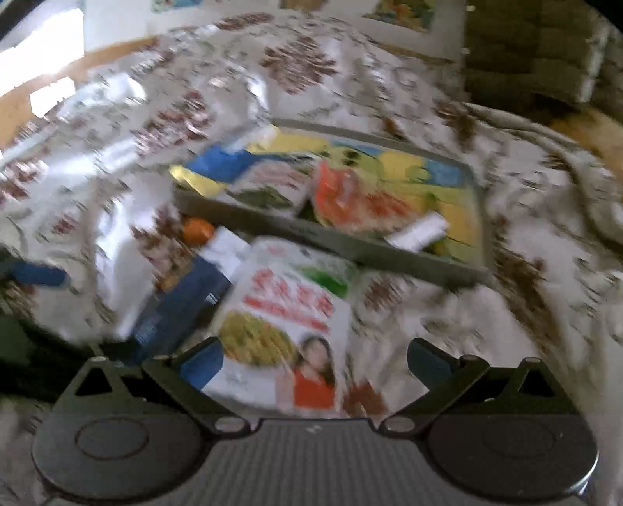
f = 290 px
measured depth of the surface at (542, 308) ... 220 millimetres
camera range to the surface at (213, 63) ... 484 millimetres
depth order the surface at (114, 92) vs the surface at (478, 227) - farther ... The surface at (114, 92)
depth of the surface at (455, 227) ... 319 millimetres
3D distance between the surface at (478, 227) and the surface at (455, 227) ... 31 millimetres
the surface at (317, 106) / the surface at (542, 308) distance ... 466 millimetres
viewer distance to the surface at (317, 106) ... 477 millimetres
